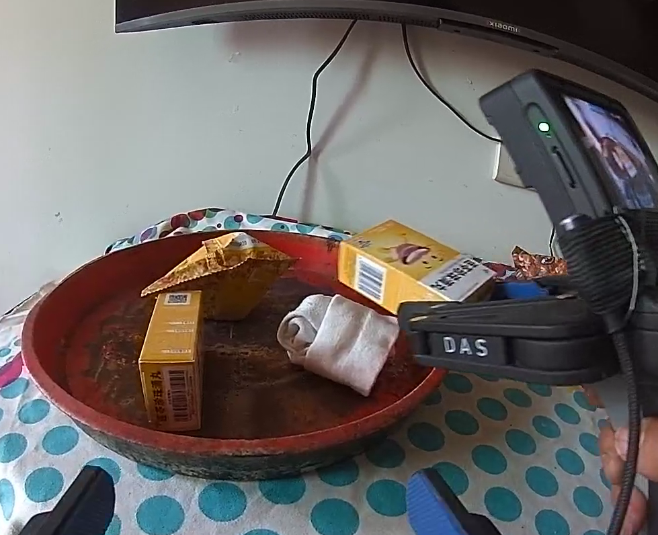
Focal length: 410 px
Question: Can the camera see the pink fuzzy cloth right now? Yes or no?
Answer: No.

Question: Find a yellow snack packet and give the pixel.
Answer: (x=229, y=273)

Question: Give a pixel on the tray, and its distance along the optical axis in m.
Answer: (x=239, y=447), 0.17m

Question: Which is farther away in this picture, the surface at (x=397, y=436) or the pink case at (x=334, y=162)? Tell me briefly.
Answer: I don't see a pink case.

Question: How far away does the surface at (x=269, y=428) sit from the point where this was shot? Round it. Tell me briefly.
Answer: The camera is 0.23m from the surface at (x=269, y=428).

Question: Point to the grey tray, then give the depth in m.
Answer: This image doesn't seem to have a grey tray in it.

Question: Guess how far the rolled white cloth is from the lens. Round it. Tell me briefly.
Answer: About 0.27m.

